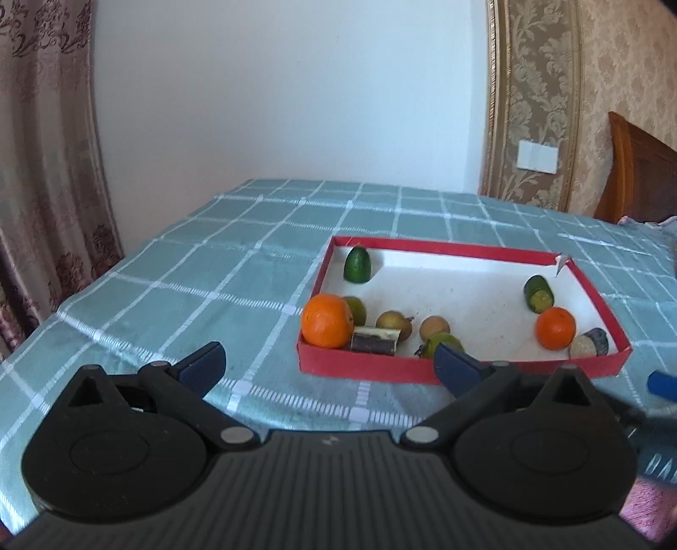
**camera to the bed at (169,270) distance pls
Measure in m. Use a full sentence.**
The bed at (169,270) sits 0.373 m from the camera.

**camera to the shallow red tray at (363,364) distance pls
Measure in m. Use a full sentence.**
The shallow red tray at (363,364) sits 0.216 m from the camera.

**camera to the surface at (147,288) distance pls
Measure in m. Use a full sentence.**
The surface at (147,288) sits 0.338 m from the camera.

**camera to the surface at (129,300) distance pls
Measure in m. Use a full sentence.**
The surface at (129,300) sits 0.315 m from the camera.

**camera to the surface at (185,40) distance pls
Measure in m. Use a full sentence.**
The surface at (185,40) sits 0.675 m from the camera.

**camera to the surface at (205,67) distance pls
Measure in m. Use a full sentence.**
The surface at (205,67) sits 0.727 m from the camera.

